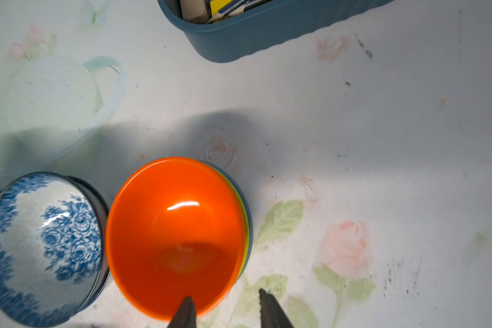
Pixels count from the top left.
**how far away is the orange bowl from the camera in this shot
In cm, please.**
19.5 cm

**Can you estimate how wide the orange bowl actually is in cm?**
10.8 cm

